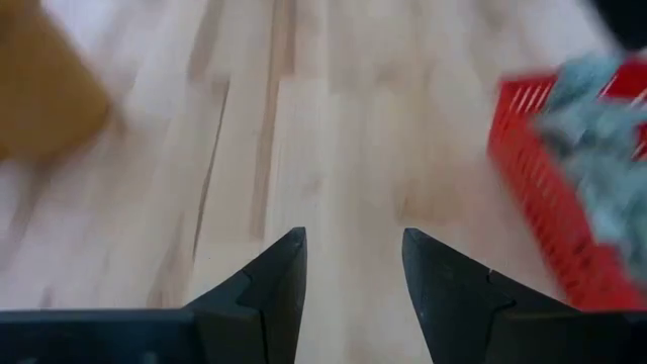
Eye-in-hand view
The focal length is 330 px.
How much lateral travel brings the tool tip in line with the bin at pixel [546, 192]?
About 11.7 cm to the right, I think.
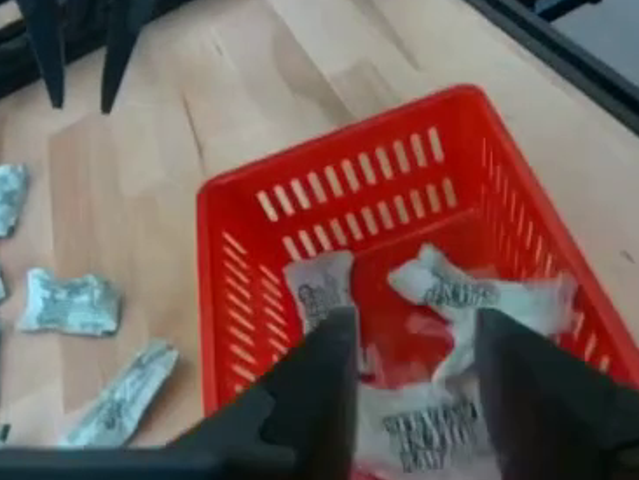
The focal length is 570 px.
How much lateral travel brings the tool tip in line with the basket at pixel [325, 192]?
About 2.7 cm to the left, I think.
